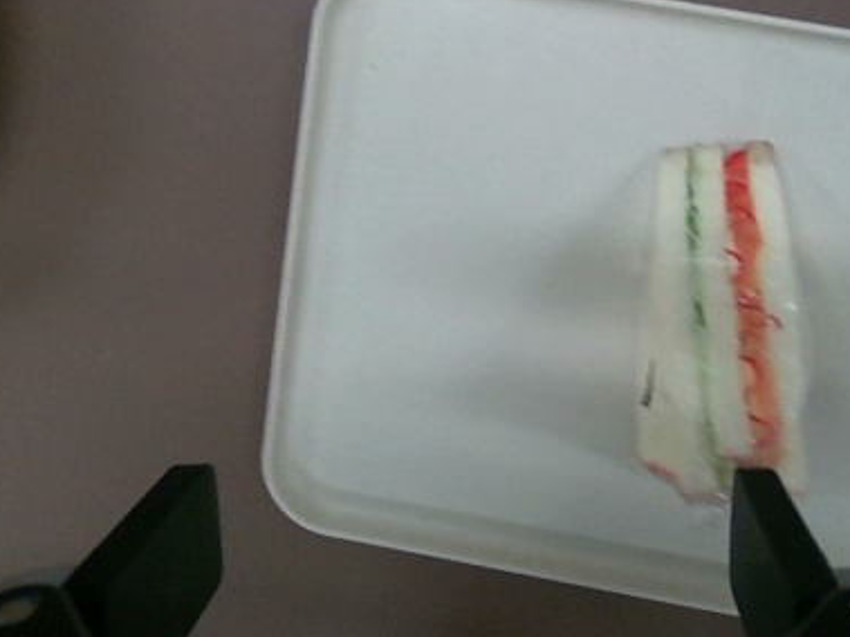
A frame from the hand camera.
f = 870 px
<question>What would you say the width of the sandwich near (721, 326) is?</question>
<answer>6.0 cm, roughly.</answer>
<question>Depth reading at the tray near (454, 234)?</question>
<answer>Somewhere near 38.7 cm.</answer>
